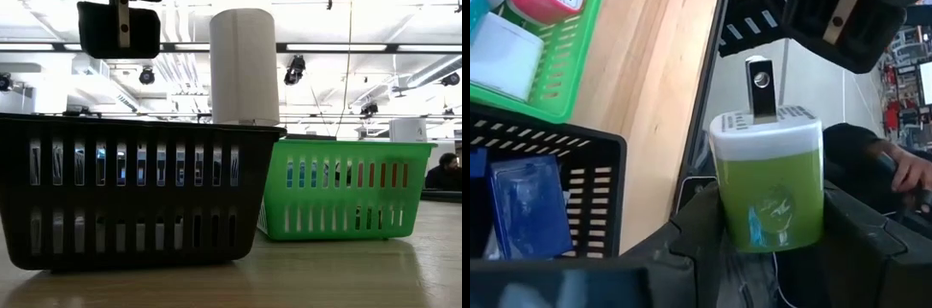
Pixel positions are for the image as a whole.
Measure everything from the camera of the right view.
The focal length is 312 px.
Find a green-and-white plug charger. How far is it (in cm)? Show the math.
Pixel: (767, 188)
Edges: (714, 155), (822, 153)
Span in the image = √((822 - 714)² + (155 - 153)²) = 108 px
True span ≈ 2.7 cm
Depth = focal length · true span / span in the image = 312 · 2.7 / 108 = 7.8 cm
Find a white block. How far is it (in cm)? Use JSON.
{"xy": [498, 51], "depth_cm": 17.5}
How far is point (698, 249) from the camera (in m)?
0.062
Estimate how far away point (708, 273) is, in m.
0.073
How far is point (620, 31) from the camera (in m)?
0.284
